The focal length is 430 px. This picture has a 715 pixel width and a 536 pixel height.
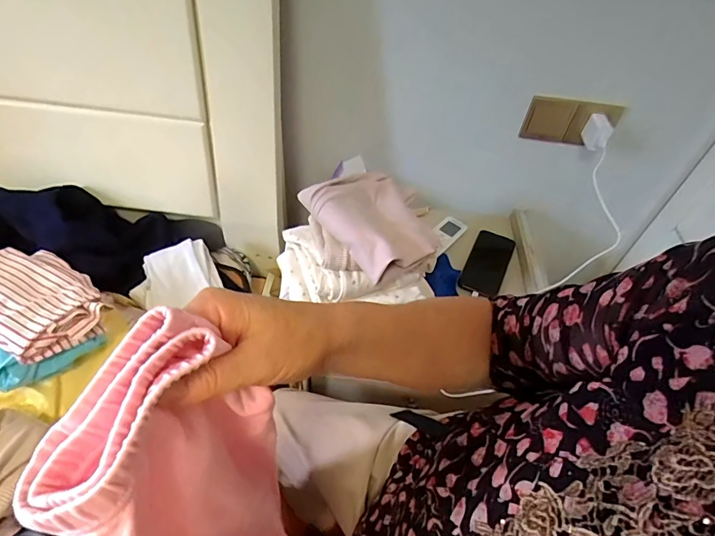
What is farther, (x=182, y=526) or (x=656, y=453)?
(x=182, y=526)

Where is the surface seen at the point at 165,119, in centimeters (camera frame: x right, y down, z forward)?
(-33.3, -25.7, 74.9)

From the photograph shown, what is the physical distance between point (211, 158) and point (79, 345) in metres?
0.379

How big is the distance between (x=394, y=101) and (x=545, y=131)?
0.636 metres

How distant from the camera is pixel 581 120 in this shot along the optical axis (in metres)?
0.796

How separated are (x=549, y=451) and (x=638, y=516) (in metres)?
0.063

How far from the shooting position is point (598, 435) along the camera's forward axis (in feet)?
0.812

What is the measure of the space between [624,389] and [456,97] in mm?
1130

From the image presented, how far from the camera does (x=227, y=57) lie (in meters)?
0.678

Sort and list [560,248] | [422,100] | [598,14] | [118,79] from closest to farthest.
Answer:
[598,14], [118,79], [560,248], [422,100]

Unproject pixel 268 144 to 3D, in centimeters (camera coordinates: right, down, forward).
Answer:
(-16.1, -22.2, 78.0)

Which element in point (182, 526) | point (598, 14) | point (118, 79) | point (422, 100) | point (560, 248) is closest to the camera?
point (182, 526)

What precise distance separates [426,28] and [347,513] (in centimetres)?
90.1

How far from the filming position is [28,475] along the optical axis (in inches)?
7.23

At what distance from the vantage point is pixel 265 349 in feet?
0.800

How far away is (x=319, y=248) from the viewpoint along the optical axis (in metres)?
0.694

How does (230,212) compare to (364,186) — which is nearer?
(364,186)

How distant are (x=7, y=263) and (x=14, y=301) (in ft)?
0.269

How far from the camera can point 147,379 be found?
200 millimetres

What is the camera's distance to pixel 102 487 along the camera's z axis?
0.568 ft

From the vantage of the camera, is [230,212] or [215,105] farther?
[230,212]

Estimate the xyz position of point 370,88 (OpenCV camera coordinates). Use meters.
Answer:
(0.041, -0.555, 1.335)

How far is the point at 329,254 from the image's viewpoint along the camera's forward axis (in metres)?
0.653
